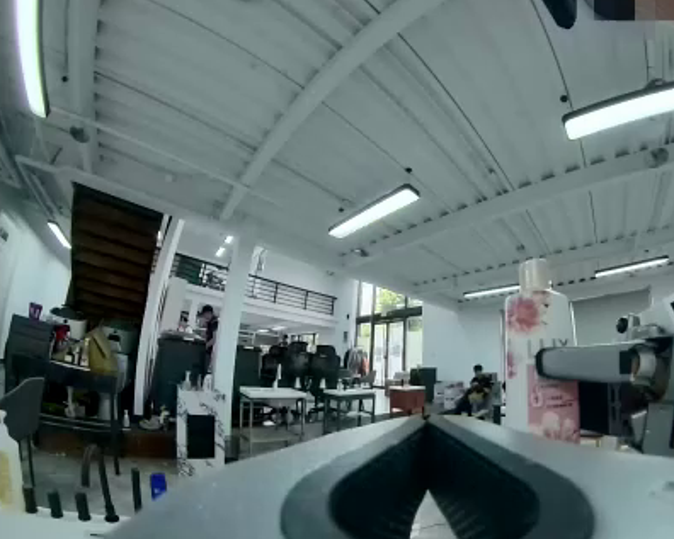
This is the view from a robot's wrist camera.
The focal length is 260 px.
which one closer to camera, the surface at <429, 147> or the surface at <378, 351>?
surface at <429, 147>
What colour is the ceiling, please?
White or light grey
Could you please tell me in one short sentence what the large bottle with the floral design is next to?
The floral bottle is next to a grey and black robot arm or similar mechanical device.
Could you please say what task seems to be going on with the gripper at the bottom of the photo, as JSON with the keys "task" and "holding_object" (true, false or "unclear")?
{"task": "unclear, possibly handling bottles on a work surface", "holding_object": "unclear"}
